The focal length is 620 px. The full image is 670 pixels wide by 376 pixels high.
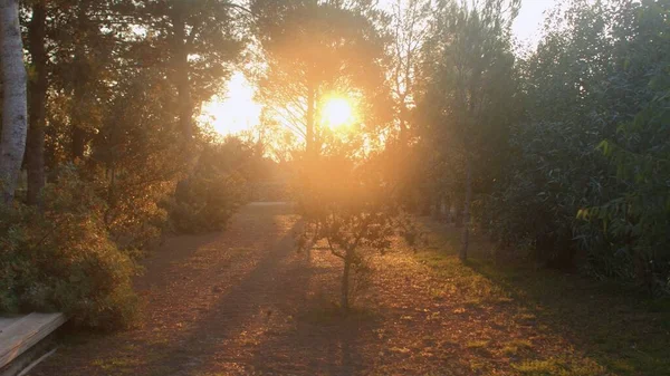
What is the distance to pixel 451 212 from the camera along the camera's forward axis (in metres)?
29.8

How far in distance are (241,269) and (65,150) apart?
4649 millimetres

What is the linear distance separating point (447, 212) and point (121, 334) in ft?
77.6

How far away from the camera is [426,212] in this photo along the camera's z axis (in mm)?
34438

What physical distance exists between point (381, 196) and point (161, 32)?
9.16 meters

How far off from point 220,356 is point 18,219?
3.11 metres

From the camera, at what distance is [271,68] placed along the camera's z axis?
84.7ft

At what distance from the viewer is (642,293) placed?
35.7 ft

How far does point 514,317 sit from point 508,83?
21.2 feet

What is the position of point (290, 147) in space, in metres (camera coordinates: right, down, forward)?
(-0.73, -0.67, 10.35)

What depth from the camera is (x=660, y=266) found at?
10367 millimetres

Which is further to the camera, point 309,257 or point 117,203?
point 309,257

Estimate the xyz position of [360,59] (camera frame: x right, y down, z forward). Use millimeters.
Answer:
(975, -4985, 24234)

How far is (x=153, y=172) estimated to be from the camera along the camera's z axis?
11.1 meters

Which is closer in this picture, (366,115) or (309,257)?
(366,115)

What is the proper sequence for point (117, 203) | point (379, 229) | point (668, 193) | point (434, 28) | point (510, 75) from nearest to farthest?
1. point (668, 193)
2. point (379, 229)
3. point (117, 203)
4. point (510, 75)
5. point (434, 28)

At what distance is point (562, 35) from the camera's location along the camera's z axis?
42.7 feet

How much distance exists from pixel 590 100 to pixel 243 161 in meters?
31.3

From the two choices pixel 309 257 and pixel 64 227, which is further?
pixel 309 257

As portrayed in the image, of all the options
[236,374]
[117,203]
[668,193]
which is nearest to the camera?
[668,193]

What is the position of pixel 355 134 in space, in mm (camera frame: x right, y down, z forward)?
(289, -749, 8727)

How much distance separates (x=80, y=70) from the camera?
12383mm

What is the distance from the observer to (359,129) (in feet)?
28.9
